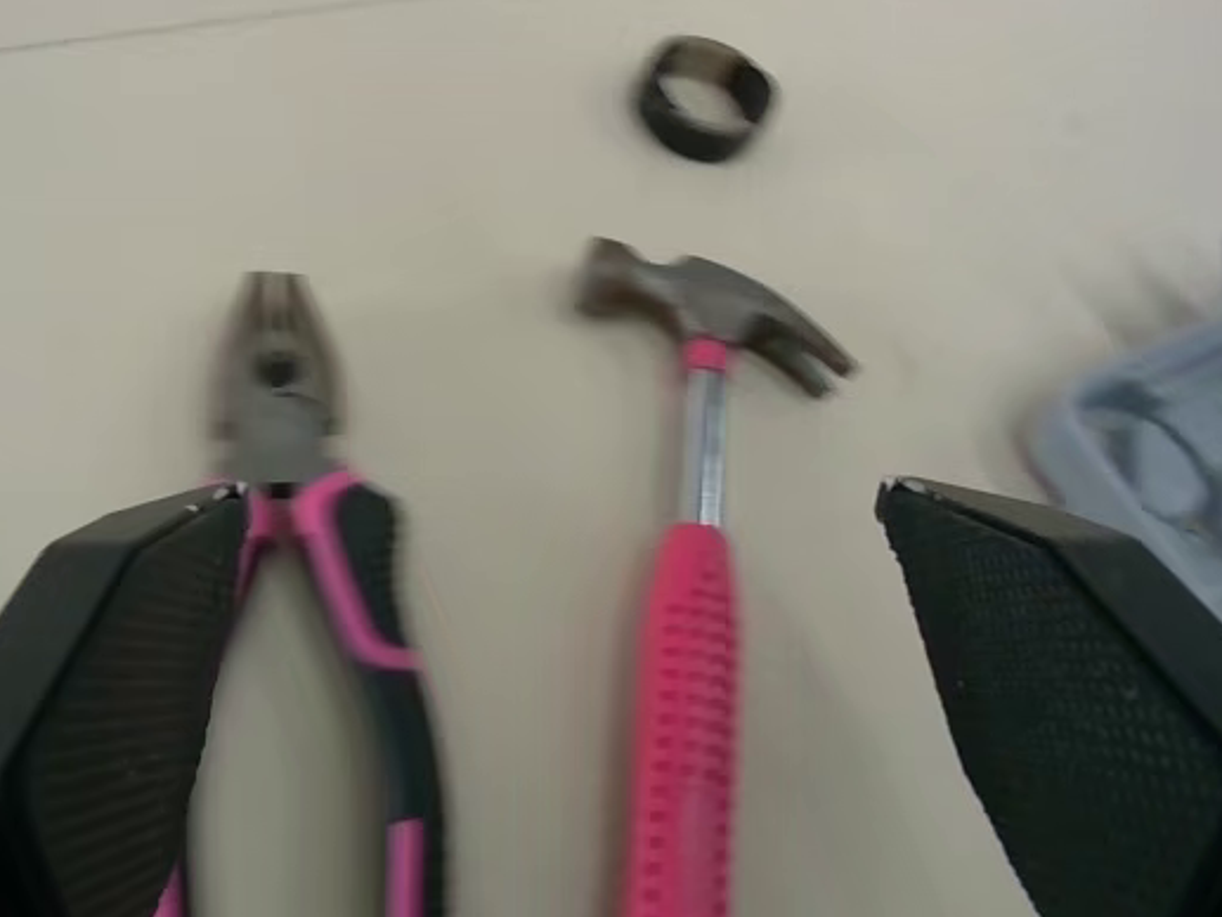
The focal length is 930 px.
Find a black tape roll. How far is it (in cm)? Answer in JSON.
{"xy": [696, 57], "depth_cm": 29.7}
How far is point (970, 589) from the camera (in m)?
0.085
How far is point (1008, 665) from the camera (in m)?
0.078
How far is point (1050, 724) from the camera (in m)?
0.072
